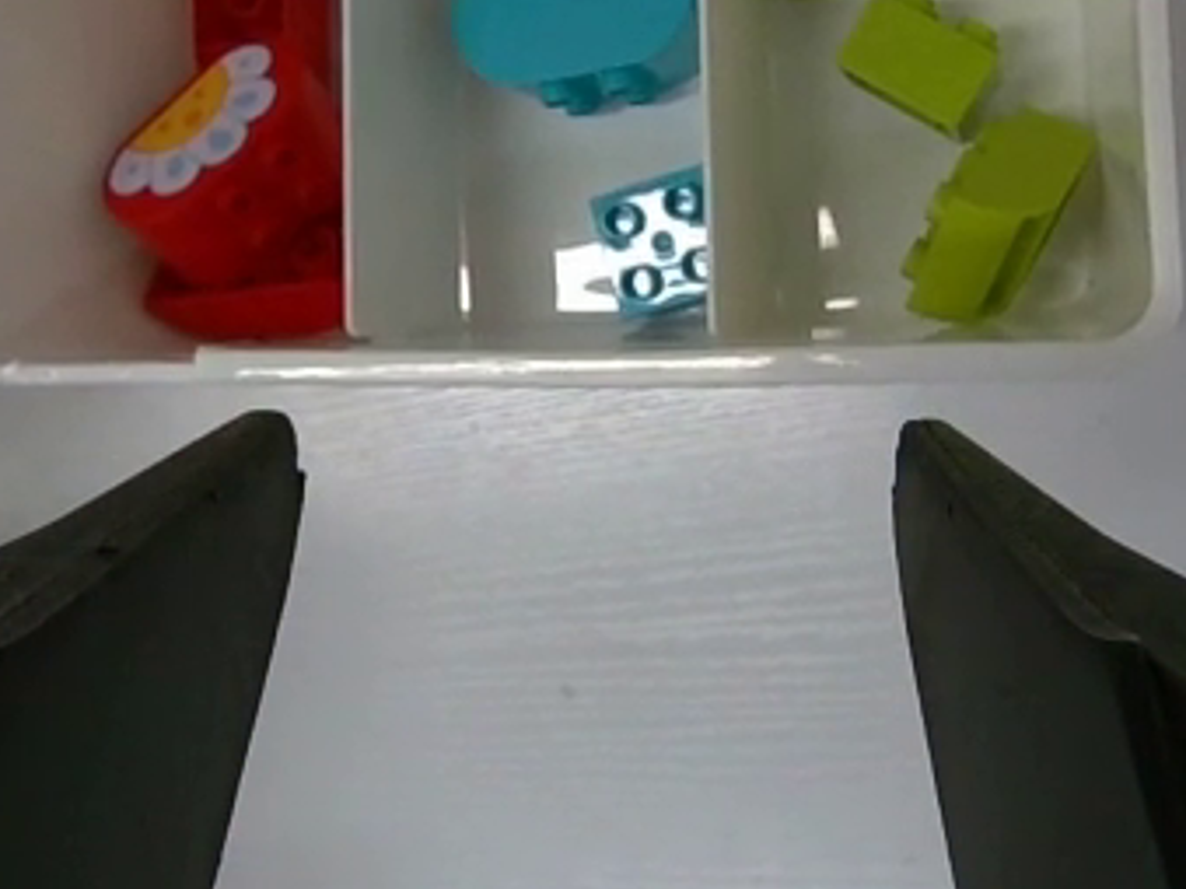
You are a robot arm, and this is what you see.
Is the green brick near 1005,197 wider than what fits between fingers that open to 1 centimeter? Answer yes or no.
Yes
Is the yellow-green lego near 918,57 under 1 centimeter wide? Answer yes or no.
No
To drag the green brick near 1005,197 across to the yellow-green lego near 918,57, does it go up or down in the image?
Up
